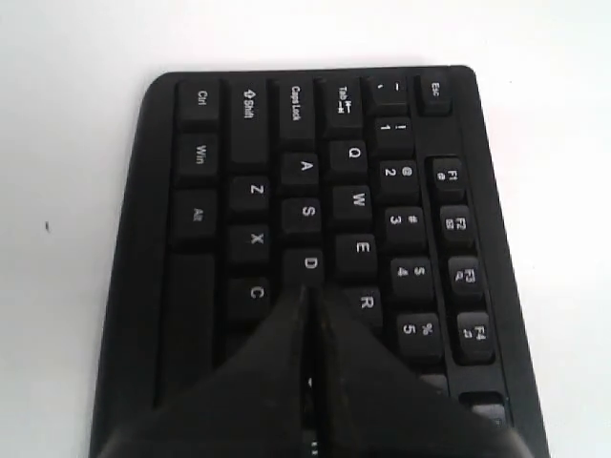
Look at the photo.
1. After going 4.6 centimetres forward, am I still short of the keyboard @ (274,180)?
Yep
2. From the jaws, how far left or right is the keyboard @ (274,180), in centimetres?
Left 1.2 centimetres
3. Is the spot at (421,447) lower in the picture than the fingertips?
Yep
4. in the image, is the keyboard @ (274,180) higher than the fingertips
Yep
